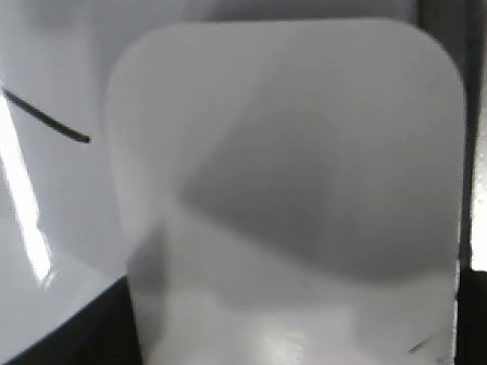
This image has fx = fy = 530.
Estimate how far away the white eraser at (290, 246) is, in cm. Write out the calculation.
Real size ~ 6.1 cm
Opposite edges: (126, 246), (457, 246)
Apparent size = 457 - 126 = 331 px
Distance from the camera = focal length * real size / apparent size = 530 * 6.1 / 331 = 9.8 cm
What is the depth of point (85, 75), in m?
0.117
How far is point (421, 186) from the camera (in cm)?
9.3
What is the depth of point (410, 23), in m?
0.110
